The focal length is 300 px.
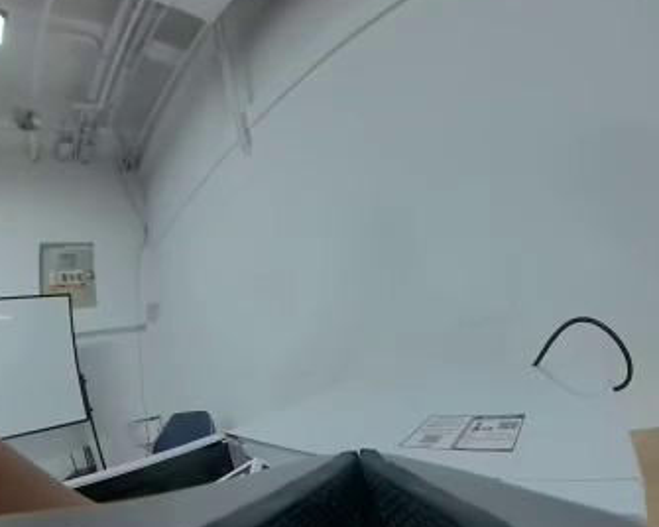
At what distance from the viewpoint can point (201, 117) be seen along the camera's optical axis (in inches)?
63.93

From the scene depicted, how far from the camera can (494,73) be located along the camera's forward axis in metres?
0.60

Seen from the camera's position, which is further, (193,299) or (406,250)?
(193,299)

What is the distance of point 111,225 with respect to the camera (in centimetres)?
214.6

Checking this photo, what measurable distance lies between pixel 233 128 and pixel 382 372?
49.93 inches

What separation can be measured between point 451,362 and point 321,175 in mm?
691

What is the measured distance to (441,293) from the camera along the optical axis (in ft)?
2.24

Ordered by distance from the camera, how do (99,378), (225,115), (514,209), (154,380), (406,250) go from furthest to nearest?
(154,380)
(99,378)
(225,115)
(406,250)
(514,209)

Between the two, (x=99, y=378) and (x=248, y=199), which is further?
(x=99, y=378)

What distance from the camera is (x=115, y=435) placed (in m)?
1.71

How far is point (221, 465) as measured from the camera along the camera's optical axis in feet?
1.00

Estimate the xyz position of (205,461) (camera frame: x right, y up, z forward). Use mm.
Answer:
(-153, -228, 297)

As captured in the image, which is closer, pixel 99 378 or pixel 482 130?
pixel 482 130

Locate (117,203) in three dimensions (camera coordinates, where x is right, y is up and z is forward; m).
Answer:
(-1.737, 0.522, 2.213)

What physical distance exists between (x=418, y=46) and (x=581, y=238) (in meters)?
0.68

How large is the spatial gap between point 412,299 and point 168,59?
210.8 cm

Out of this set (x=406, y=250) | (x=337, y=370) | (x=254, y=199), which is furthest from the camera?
(x=254, y=199)

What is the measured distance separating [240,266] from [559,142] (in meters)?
1.18

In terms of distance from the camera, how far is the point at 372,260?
82.2cm

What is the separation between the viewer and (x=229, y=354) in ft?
4.41

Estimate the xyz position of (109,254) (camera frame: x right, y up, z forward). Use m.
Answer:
(-1.714, 0.106, 2.087)

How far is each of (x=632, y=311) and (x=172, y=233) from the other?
7.114 feet

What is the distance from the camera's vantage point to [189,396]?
5.596 ft
